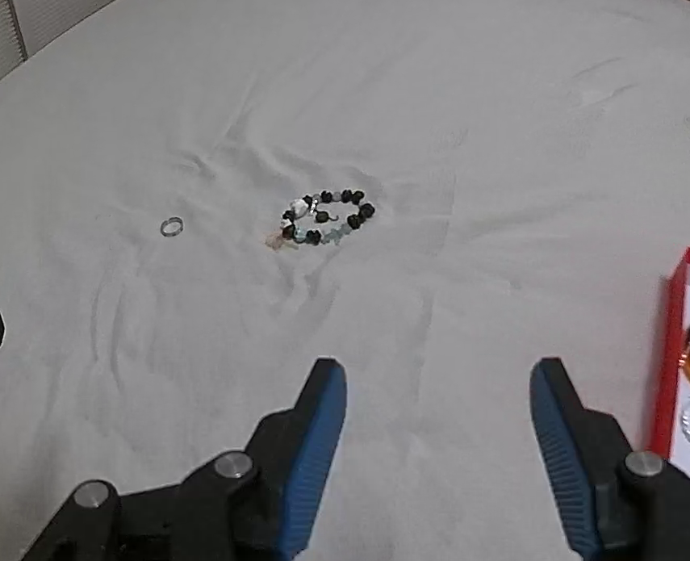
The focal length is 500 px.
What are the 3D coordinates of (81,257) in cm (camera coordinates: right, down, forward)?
(-23.0, -1.5, 38.7)

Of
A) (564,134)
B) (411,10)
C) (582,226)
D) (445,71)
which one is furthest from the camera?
(411,10)

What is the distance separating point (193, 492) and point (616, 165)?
0.488 m

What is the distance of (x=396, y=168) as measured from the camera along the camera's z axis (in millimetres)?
439

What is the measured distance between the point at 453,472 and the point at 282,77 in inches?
18.80

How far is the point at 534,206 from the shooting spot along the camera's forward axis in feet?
1.314

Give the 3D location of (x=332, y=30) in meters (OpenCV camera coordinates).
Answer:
(-0.030, -0.355, 0.649)

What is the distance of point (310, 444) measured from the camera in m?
0.094

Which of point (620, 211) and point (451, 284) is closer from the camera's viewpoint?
point (451, 284)

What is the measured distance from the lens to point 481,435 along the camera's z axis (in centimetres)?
27.8

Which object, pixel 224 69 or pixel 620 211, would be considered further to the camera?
pixel 224 69

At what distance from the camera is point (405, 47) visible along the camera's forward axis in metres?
0.606

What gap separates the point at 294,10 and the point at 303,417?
0.769 m

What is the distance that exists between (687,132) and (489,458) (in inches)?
18.93

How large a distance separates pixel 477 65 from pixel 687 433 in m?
0.495

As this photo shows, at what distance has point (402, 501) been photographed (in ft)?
0.845

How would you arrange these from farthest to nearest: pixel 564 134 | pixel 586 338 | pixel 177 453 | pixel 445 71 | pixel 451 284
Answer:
1. pixel 445 71
2. pixel 564 134
3. pixel 451 284
4. pixel 586 338
5. pixel 177 453

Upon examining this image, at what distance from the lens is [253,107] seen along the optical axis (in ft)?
1.695

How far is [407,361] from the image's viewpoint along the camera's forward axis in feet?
1.033

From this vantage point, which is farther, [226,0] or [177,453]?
[226,0]

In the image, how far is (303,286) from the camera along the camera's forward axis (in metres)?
0.358

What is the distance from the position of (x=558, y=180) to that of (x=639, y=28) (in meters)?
0.569

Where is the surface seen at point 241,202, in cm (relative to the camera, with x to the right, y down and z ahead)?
(-9.0, -6.5, 41.8)
